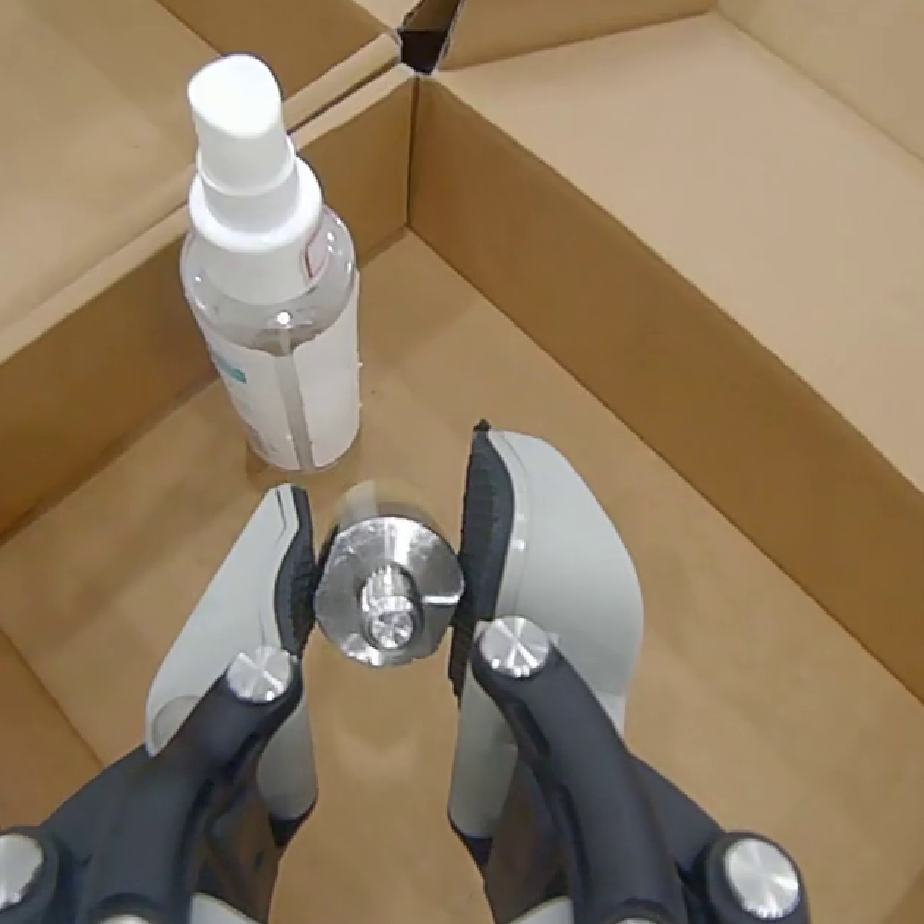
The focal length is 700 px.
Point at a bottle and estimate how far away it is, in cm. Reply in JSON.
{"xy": [265, 284], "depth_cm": 14.4}
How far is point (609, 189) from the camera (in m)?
0.204
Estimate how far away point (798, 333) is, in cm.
19.2
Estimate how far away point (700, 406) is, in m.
0.218
